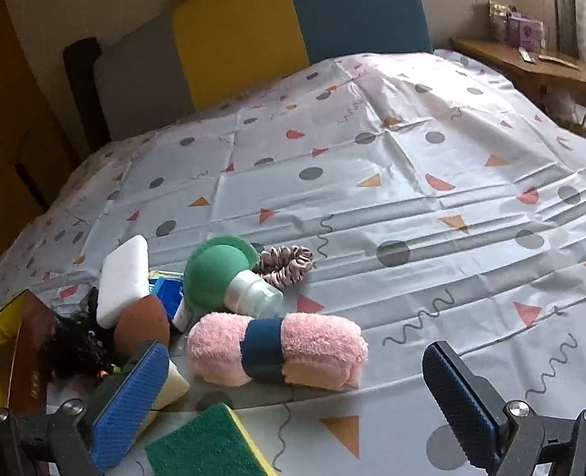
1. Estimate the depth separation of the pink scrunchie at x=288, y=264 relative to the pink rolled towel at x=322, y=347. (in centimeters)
9.4 cm
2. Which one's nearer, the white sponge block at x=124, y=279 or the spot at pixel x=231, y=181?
The white sponge block at x=124, y=279
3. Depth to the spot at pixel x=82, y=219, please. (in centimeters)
49.2 cm
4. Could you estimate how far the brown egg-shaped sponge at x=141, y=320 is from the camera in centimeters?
21.2 cm
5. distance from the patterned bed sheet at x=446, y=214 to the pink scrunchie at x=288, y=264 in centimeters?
16.5 cm
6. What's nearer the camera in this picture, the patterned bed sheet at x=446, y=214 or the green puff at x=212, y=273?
The green puff
